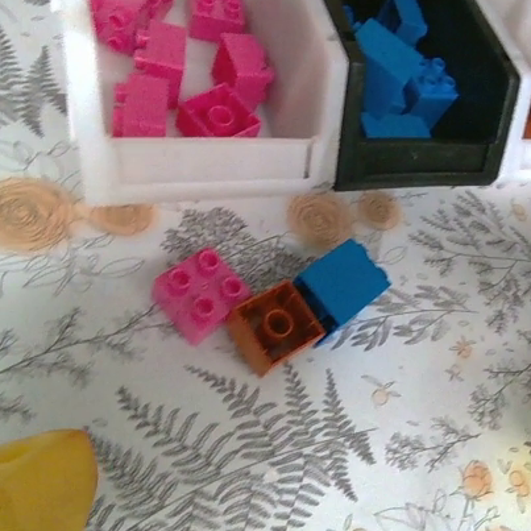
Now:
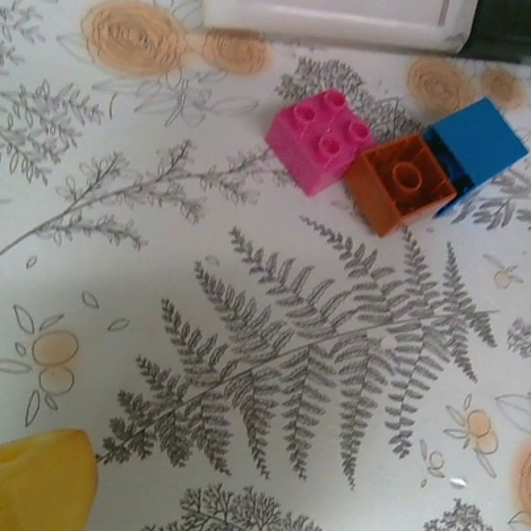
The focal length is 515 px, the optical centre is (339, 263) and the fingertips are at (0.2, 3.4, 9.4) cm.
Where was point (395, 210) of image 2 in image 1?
[267, 357]
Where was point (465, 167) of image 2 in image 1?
[330, 310]
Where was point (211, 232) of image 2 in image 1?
[99, 394]
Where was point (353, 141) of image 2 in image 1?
[227, 297]
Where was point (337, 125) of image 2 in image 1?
[213, 283]
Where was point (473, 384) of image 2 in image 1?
[353, 503]
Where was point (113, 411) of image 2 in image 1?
out of view
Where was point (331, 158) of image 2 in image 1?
[206, 317]
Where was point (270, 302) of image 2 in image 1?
[157, 454]
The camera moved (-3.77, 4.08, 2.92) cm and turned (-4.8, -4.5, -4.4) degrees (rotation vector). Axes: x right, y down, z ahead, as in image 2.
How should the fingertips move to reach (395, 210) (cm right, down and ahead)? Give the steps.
Match in image 1: (267, 357)
Lens distortion: small
Without the rotation = (267, 357) rotated by (4.8, 4.5, 4.4) degrees = (303, 308)
Parallax in y = 308 - 210 = 98 px
Pixels from centre = 308 - 263 = 45 px
Depth = (focal length × move down - pixels from centre × move ahead) / parallax = (515 × 4.08 - 45 × 2.92) / 98 = (2101.2 - 131.4) / 98 = 1969.8 / 98 = 20.1 cm
Right of the camera = (x - centre x) × depth / focal length = (395 - 339) × 20.1 / 515 = 2.2 cm
Down from the camera = (y - centre y) × depth / focal length = (210 - 263) × 20.1 / 515 = -2.1 cm
Offset = (right, down, depth) - fingertips = (2.2, -2.1, 20.1) - (0.2, 3.4, 9.4) = (2.0, -5.5, 10.7) cm
Between the fingers? no
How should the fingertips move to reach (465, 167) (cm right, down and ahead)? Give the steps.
Match in image 1: (330, 310)
Lens distortion: small
Without the rotation = (330, 310) rotated by (4.8, 4.5, 4.4) degrees = (369, 268)
Parallax in y = 268 - 167 = 101 px
Pixels from centre = 268 - 263 = 5 px
Depth = (focal length × move down - pixels from centre × move ahead) / parallax = (515 × 4.08 - 5 × 2.92) / 101 = (2101.2 - 14.6) / 101 = 2086.6 / 101 = 20.7 cm
Right of the camera = (x - centre x) × depth / focal length = (465 - 339) × 20.7 / 515 = 5.1 cm
Down from the camera = (y - centre y) × depth / focal length = (167 - 263) × 20.7 / 515 = -3.9 cm
Offset = (right, down, depth) - fingertips = (5.1, -3.9, 20.7) - (0.2, 3.4, 9.4) = (4.9, -7.3, 11.3) cm
Between the fingers? no
